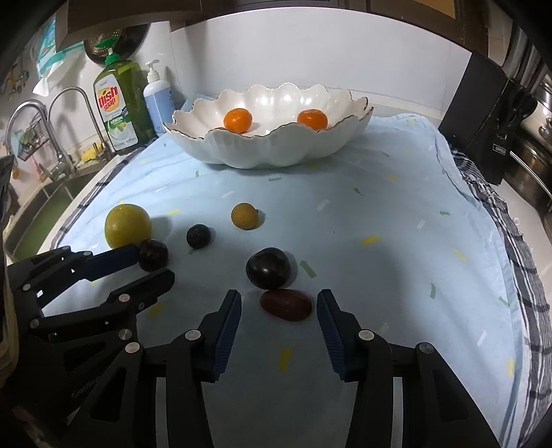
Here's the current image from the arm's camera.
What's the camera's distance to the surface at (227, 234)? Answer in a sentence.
From where the picture was taken, the surface at (227, 234) is about 0.174 metres away.

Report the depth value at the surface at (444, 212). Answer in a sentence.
From where the picture was taken, the surface at (444, 212) is about 0.175 metres away.

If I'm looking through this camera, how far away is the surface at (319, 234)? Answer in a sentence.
Measured from the camera, the surface at (319, 234) is 0.167 metres away.

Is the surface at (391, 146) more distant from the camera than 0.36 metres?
No.

